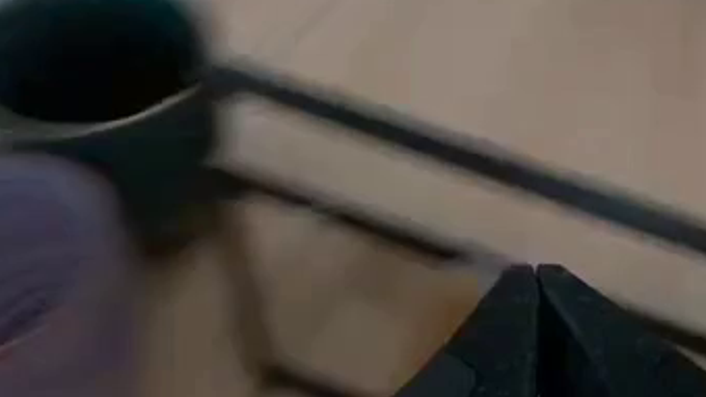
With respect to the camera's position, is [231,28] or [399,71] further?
[231,28]

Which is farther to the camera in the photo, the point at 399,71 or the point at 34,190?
the point at 34,190

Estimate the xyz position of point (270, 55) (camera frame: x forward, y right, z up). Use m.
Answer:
(0.459, -0.052, 0.095)

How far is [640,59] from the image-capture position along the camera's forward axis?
0.799ft

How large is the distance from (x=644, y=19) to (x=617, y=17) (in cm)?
1.2

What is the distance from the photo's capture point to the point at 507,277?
0.099m

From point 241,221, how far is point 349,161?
0.579 feet

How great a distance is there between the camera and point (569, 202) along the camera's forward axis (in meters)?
0.162

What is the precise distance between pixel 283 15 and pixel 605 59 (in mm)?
291

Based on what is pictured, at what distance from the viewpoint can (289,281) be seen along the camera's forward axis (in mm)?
353

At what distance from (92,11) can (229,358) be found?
171 mm

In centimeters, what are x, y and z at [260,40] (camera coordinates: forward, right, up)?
(46.8, -5.9, 10.6)

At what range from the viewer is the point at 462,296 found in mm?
345

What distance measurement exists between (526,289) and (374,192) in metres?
0.113

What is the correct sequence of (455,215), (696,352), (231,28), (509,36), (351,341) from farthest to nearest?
(231,28)
(351,341)
(509,36)
(455,215)
(696,352)

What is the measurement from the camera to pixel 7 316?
0.292m

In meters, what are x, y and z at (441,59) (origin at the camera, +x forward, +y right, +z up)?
(0.241, 0.032, 0.050)

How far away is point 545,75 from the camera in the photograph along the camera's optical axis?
236 mm

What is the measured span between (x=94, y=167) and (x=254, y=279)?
0.099 meters

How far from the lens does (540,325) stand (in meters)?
0.087

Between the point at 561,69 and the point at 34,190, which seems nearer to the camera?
the point at 561,69

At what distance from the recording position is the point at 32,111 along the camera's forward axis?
0.324 m

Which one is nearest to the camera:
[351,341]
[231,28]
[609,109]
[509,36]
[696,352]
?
[696,352]
